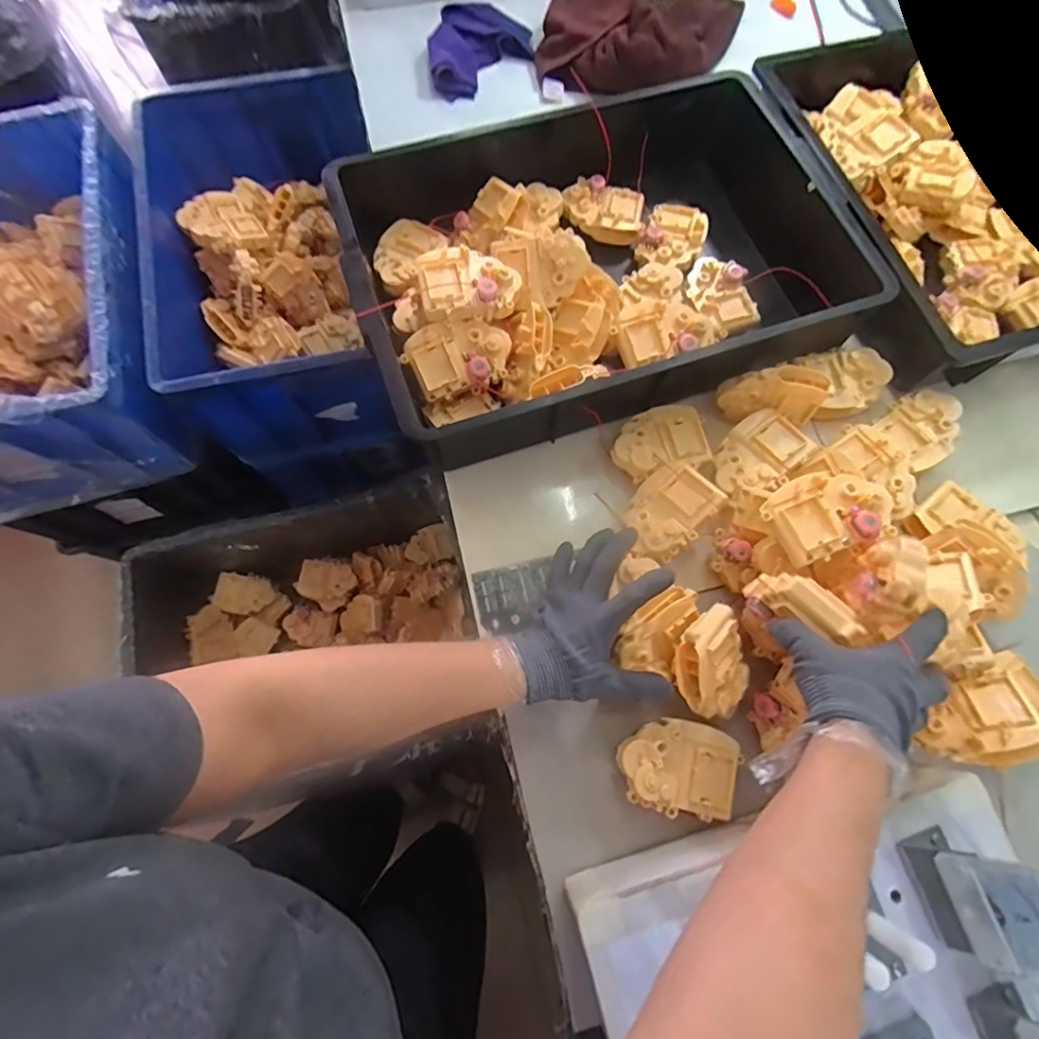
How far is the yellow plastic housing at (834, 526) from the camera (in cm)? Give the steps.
Edges: (770, 536), (884, 488)
Actual size ≈ 10.3 cm
Apparent size = sqrt((884 - 770)^2 + (536 - 488)^2) = 124 px
Focal length ≈ 530 px
Depth = focal length * actual size / apparent size = 530 * 10.3 / 124 = 44.0 cm
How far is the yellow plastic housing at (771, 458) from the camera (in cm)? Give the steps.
Edges: (790, 422), (722, 491)
Actual size ≈ 9.6 cm
Apparent size = sqrt((790 - 722)^2 + (491 - 422)^2) = 97 px
Depth = focal length * actual size / apparent size = 530 * 9.6 / 97 = 52.5 cm
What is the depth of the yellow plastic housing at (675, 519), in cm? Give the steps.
Edges: (702, 475), (634, 554)
Actual size ≈ 10.2 cm
Apparent size = sqrt((702 - 634)^2 + (554 - 475)^2) = 104 px
Depth = focal length * actual size / apparent size = 530 * 10.2 / 104 = 52.0 cm
